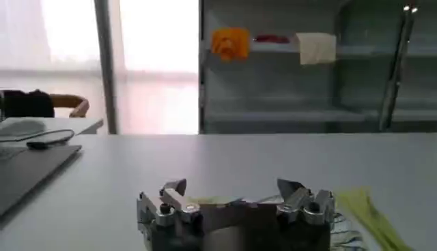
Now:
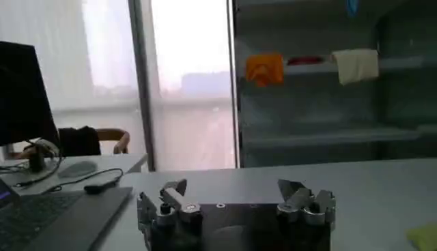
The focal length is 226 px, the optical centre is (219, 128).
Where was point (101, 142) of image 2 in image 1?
[56, 108]
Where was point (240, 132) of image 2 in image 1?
[202, 106]
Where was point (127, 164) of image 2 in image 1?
[81, 126]
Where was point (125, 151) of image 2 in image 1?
[83, 116]
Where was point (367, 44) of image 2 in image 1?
[329, 31]
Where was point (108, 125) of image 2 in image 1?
[65, 90]
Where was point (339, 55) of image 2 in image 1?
[302, 37]
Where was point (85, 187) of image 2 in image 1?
[28, 143]
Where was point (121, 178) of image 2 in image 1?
[72, 138]
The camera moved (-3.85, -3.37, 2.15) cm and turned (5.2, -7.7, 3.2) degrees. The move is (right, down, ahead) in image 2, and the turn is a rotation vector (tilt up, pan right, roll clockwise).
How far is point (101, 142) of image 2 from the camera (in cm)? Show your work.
Match in image 1: (56, 108)
Lens distortion: small
With the camera's turn undone = (56, 108) rotated by (-5.2, 7.7, -3.2) degrees = (98, 137)
Shift in y = 137 - 142 = -5 px, too small to triangulate
Depth ≈ 175.6 cm
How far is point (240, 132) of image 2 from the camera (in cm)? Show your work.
Match in image 1: (202, 106)
Lens distortion: small
With the camera's turn undone = (202, 106) rotated by (-5.2, 7.7, -3.2) degrees = (232, 127)
Shift in x = 232 - 240 = -8 px, too small to triangulate
Depth ≈ 105.2 cm
